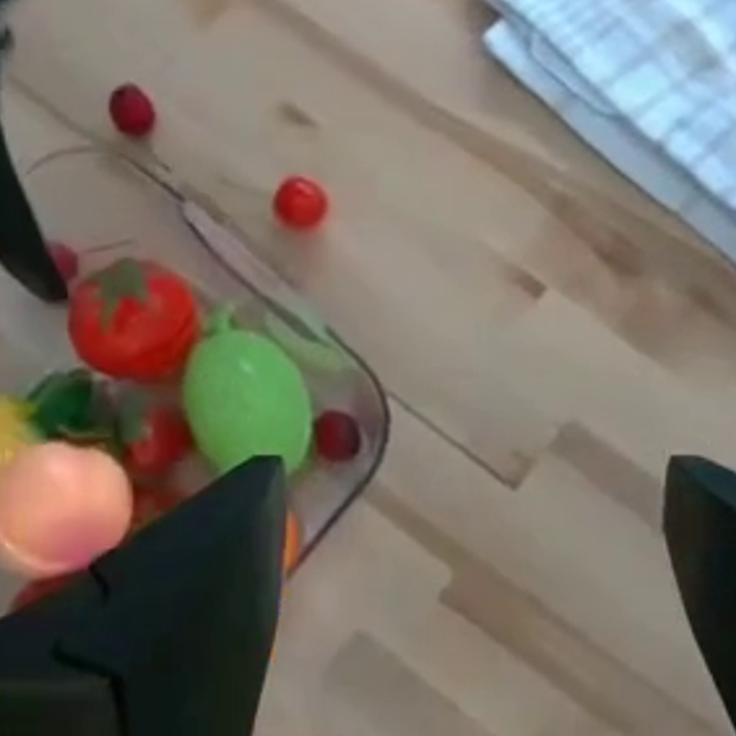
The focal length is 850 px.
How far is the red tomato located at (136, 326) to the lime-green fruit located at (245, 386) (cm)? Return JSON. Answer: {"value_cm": 5.1}
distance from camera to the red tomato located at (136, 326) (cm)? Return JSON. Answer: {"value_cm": 34.7}
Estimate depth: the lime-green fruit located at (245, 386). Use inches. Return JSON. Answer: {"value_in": 13.7}
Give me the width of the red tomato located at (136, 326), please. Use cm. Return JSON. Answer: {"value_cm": 5.0}
